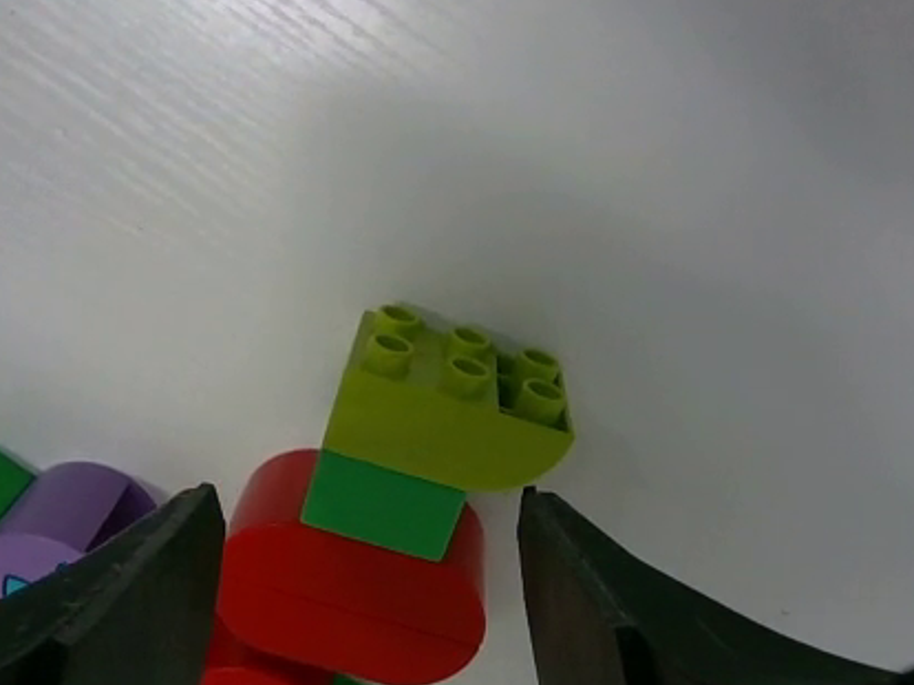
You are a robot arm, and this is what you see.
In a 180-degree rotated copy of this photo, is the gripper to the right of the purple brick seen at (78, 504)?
no
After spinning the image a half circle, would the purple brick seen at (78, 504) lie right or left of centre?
right
